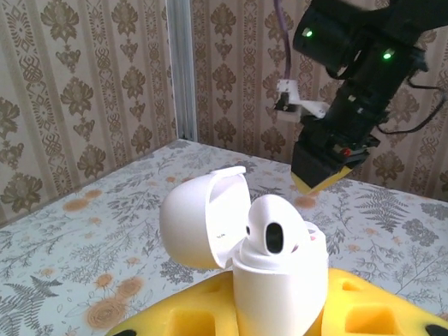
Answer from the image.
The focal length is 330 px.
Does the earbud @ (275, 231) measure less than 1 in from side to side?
Yep
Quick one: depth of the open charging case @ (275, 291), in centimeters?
About 6 cm from the camera.
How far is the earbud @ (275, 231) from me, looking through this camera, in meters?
Maybe 0.07 m.
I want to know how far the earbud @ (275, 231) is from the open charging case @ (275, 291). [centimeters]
Approximately 1 cm.
